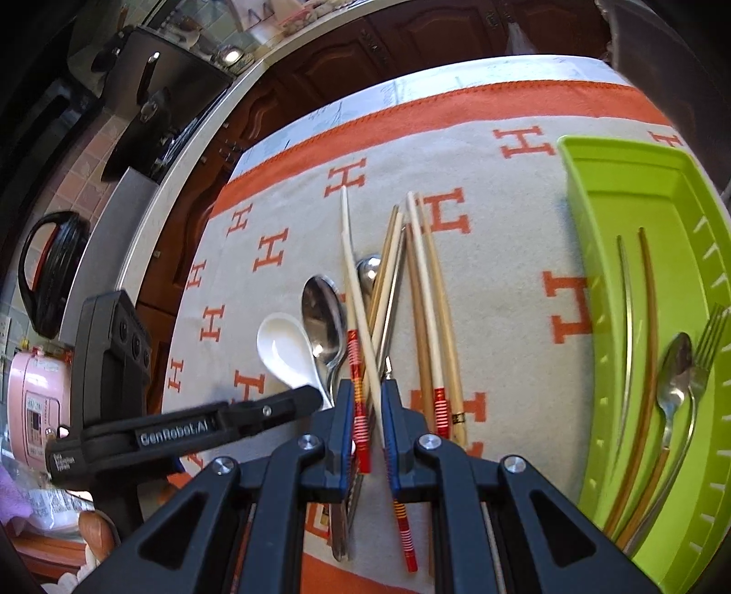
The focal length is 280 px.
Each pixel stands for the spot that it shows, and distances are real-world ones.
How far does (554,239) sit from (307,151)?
31.3 centimetres

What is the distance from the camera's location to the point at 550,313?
13.7 cm

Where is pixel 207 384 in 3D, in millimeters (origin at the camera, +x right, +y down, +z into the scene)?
(-176, 77, 267)

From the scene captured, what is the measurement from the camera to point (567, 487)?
100 mm

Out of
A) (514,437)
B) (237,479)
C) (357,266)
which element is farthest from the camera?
(357,266)

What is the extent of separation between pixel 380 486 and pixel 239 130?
0.768m

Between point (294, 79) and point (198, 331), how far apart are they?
2.822 ft

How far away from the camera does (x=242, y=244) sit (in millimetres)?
314

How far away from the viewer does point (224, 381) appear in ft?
0.831

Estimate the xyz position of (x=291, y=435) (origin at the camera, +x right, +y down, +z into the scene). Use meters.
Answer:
(-0.057, 0.092, 0.195)

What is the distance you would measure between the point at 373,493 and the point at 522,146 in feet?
0.933

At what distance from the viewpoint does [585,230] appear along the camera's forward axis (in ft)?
0.371

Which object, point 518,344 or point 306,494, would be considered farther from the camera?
point 518,344

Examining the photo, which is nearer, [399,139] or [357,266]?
[357,266]

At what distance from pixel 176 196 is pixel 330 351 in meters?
0.468

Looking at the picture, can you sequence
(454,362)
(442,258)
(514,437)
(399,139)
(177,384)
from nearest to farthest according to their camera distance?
1. (514,437)
2. (454,362)
3. (442,258)
4. (399,139)
5. (177,384)

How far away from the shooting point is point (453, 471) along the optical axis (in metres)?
0.066

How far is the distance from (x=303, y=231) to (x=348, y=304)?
113mm

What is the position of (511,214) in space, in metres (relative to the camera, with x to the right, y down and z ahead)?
(0.101, -0.069, 0.165)

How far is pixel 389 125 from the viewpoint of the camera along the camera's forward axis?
258mm

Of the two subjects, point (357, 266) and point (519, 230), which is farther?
point (357, 266)

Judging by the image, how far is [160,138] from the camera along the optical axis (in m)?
0.505

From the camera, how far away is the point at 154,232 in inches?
14.54
